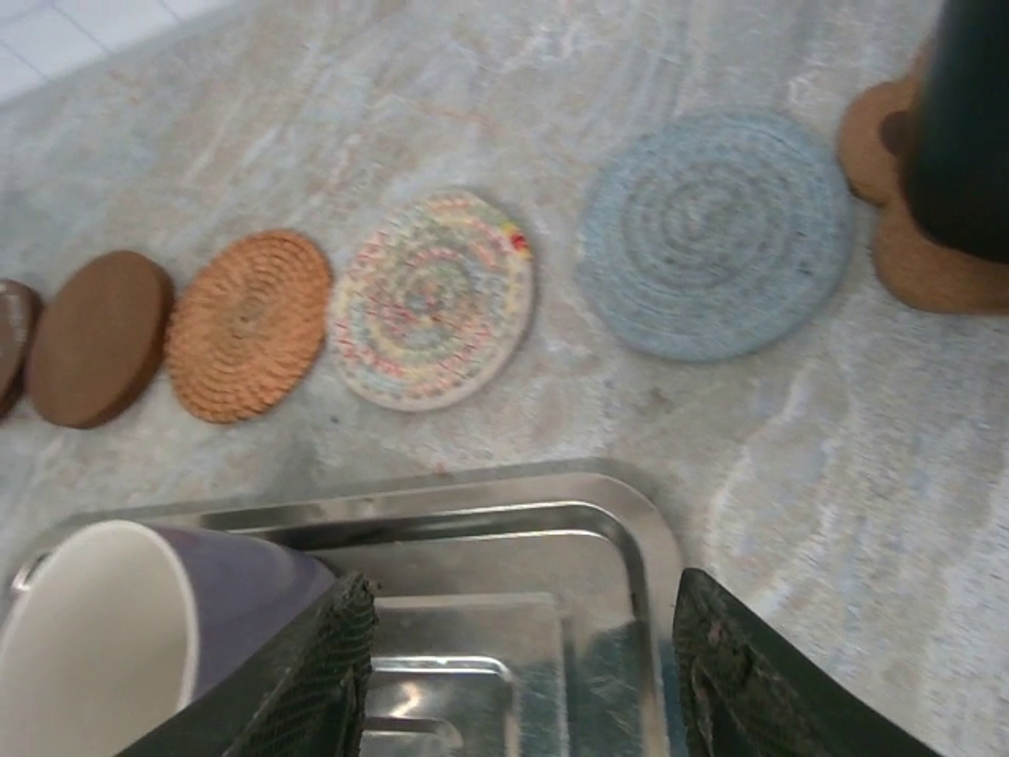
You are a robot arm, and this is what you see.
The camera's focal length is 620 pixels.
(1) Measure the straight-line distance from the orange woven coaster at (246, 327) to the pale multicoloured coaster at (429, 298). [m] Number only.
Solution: 0.109
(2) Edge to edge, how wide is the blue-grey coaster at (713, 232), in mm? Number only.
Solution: 104
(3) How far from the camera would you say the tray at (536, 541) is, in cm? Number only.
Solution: 23.3
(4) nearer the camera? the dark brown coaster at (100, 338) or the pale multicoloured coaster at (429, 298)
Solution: pale multicoloured coaster
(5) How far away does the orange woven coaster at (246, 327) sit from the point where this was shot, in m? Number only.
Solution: 0.319
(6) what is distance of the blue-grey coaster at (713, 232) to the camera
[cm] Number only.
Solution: 23.8
